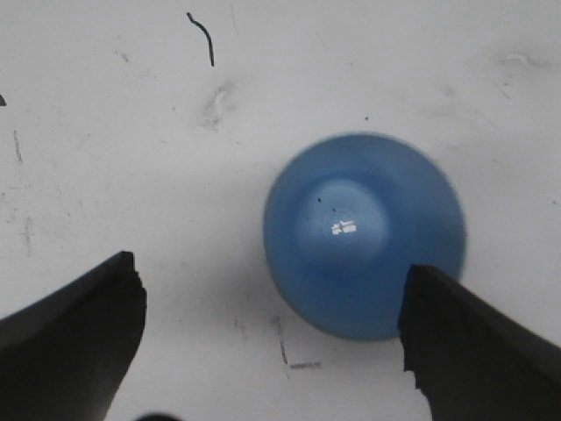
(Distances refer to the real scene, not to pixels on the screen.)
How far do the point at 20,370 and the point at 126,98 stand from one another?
0.21 meters

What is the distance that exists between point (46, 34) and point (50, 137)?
6.3cm

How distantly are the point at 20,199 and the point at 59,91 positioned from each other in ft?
0.22

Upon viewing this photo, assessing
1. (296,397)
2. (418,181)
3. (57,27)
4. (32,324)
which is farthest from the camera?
(57,27)

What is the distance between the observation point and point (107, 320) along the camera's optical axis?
0.09 m

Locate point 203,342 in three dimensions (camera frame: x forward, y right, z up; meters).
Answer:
(0.240, -0.043, -0.084)

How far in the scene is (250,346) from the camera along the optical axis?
23.8 cm

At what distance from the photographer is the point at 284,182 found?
0.20 meters

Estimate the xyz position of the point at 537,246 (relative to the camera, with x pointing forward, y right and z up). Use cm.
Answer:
(23.9, 14.1, -3.0)

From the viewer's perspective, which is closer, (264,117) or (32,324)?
(32,324)

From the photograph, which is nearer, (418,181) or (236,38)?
(418,181)

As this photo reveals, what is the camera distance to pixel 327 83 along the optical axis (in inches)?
9.87

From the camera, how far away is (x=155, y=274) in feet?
0.80

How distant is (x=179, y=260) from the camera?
244 millimetres

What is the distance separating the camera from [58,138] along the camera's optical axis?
0.25 metres

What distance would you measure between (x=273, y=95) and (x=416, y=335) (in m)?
0.18

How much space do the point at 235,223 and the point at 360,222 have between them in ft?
0.24

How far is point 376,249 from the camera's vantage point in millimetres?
209

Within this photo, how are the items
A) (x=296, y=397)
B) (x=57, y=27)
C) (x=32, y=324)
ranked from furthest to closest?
1. (x=57, y=27)
2. (x=296, y=397)
3. (x=32, y=324)

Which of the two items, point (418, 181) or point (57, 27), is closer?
point (418, 181)

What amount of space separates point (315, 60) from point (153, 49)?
9.6 centimetres

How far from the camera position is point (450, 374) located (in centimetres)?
9.0

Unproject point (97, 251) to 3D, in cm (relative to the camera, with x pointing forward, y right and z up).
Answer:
(24.6, -10.4, -3.4)
